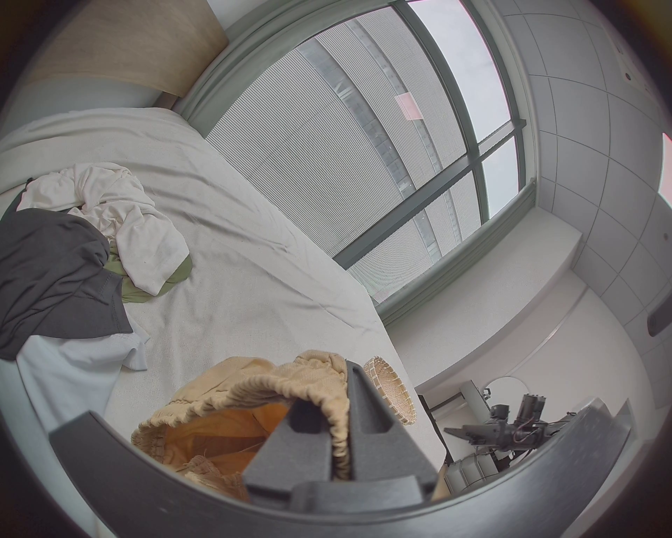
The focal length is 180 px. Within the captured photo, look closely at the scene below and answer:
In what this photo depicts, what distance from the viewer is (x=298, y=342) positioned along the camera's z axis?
17.78 inches

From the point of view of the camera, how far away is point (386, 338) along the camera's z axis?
1.185 metres

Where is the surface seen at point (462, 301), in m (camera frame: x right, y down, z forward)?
(1.356, 0.348, 1.667)

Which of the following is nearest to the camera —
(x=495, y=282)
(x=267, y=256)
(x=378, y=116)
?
(x=267, y=256)

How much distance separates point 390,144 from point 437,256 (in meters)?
1.177

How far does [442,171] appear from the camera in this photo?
4.306 ft

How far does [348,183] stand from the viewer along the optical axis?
3.980ft

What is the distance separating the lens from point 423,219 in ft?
4.695

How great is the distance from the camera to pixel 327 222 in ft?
4.432

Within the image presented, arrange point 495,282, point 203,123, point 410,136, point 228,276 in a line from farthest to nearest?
point 495,282
point 410,136
point 203,123
point 228,276

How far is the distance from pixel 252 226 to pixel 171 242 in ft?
1.285

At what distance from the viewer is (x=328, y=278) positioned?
1.003 meters

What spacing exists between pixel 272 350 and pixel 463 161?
1897 mm

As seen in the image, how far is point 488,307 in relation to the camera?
1475 millimetres

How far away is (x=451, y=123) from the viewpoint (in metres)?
1.055

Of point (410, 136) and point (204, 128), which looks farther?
point (410, 136)

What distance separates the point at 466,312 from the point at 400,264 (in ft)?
2.925

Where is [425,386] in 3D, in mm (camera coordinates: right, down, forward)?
(994, 1289, 1642)

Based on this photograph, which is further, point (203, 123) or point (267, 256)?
point (203, 123)

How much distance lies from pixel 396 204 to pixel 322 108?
0.913 meters

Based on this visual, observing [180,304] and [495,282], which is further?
[495,282]

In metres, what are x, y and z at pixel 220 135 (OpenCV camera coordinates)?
(-0.673, -0.787, 0.802)

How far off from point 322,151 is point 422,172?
2.746ft
